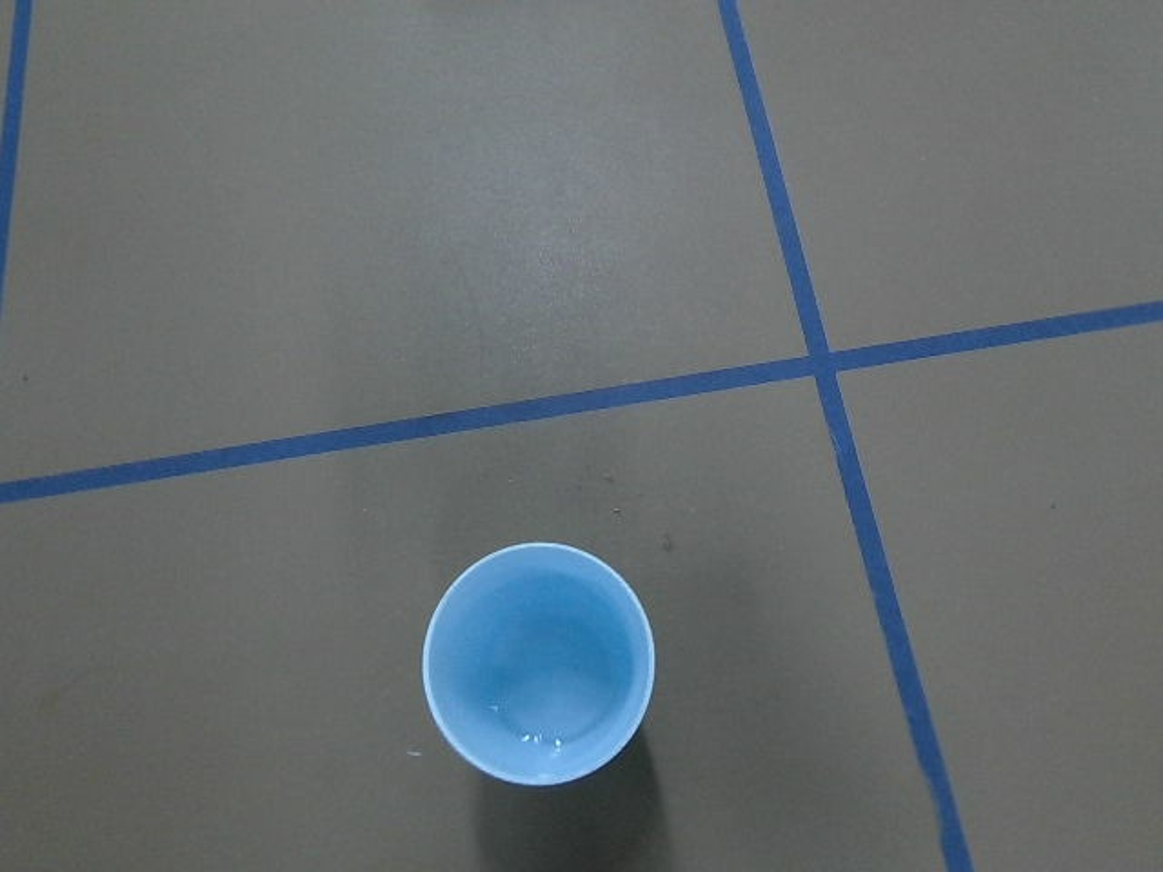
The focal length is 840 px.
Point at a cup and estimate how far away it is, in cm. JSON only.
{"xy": [538, 644], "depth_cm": 34.7}
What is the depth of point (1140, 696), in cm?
34.3
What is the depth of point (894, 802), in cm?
33.3
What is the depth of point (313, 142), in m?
0.436
